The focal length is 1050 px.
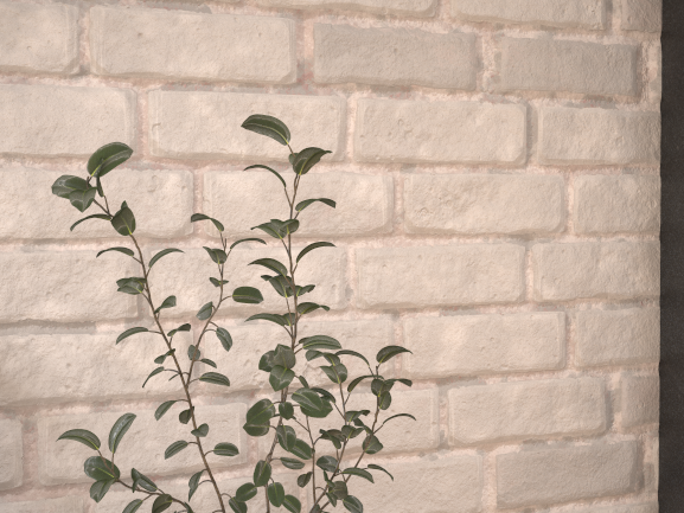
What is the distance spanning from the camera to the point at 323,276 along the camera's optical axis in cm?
100

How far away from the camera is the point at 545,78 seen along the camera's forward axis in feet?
3.56

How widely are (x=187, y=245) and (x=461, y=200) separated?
0.93 feet

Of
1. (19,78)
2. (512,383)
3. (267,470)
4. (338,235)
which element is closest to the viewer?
(267,470)

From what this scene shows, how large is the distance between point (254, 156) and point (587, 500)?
517 mm

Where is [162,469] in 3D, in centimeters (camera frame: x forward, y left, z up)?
(95, 16, -19)

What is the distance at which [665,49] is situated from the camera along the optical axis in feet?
3.73

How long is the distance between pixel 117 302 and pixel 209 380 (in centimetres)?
17

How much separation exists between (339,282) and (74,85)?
305mm

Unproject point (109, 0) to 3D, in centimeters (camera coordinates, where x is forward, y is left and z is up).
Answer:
(92, 20, 22)

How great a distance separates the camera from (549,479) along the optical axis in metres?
1.11

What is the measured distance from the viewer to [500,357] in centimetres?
108

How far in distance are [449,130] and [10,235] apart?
434 millimetres

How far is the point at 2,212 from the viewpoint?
0.89 metres

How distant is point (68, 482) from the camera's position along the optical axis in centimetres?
92

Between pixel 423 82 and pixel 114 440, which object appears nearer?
pixel 114 440

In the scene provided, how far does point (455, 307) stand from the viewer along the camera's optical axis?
1.06 meters

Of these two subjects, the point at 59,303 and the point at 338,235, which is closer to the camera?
the point at 59,303

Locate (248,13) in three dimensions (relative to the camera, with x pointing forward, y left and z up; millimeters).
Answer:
(964, 86, 224)

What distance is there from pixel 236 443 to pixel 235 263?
6.6 inches

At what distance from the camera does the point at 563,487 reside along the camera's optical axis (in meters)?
1.11

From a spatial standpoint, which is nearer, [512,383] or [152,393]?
[152,393]

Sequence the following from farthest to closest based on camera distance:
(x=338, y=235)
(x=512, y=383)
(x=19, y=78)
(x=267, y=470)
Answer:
(x=512, y=383) → (x=338, y=235) → (x=19, y=78) → (x=267, y=470)
